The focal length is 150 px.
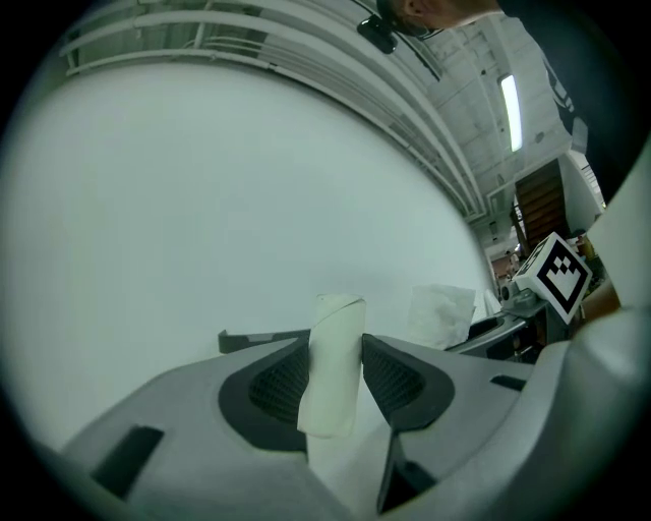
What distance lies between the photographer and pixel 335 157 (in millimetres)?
568

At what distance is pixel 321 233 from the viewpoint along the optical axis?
387mm

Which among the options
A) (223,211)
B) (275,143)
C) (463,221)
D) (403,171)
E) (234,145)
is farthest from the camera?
(463,221)

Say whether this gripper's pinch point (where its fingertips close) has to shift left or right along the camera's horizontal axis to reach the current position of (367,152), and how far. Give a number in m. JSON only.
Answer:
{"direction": "right", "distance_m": 0.218}

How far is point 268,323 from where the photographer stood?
0.250 meters

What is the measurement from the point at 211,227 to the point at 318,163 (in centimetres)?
41.7

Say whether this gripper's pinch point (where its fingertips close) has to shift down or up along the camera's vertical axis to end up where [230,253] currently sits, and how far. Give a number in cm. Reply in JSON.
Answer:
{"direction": "up", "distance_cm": 6.6}

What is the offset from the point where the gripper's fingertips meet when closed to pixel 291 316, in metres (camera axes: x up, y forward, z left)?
(-0.054, 0.166, 0.081)

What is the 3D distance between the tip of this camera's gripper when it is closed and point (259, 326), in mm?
193

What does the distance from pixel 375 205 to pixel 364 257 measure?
0.279 m

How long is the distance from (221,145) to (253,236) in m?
0.301

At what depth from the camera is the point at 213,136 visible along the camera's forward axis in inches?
11.72

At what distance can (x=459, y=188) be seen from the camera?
192.0cm

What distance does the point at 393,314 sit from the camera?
1.421 feet

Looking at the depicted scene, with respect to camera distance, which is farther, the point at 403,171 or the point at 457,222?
the point at 457,222

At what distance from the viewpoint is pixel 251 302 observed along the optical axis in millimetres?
247

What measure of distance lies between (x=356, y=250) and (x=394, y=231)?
0.871 feet

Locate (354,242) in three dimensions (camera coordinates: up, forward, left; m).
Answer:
(0.053, 0.444, -0.072)

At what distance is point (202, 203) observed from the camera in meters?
0.248

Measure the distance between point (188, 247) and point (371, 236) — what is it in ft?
1.596

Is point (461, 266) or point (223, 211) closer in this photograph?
point (223, 211)

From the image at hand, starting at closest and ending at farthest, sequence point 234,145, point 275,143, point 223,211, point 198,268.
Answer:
1. point 198,268
2. point 223,211
3. point 234,145
4. point 275,143

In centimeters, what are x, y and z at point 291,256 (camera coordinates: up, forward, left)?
(0.8, 31.9, 8.2)

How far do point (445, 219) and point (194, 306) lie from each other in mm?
1853

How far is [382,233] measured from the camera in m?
0.547

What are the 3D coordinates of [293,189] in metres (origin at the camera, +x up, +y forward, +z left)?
(0.191, 0.385, 0.098)
